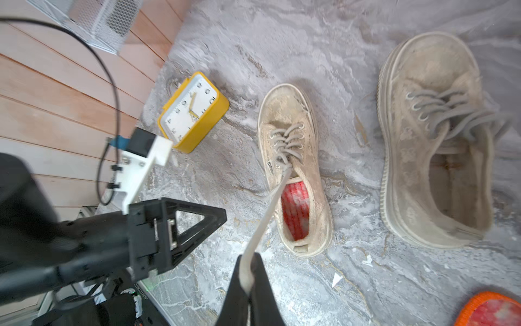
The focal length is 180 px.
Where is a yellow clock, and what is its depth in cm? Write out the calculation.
Position in the image: (196, 106)
Endpoints: (171, 96), (210, 130)
Apparent span = √((210 - 171)² + (130 - 96)²) = 52 px
Real span ≈ 11.6 cm
Depth = focal length × real span / apparent span = 180 × 11.6 / 52 = 40.2 cm
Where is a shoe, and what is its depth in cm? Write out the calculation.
Position in the image: (442, 131)
Endpoints: (441, 32), (447, 248)
Apparent span = √((447 - 441)² + (248 - 32)²) = 216 px
Real span ≈ 23.4 cm
Depth = focal length × real span / apparent span = 180 × 23.4 / 216 = 19.5 cm
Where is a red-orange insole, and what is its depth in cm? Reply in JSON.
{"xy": [295, 197], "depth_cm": 24.9}
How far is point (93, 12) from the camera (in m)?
0.33
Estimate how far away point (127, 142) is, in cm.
20.9
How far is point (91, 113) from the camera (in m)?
0.45
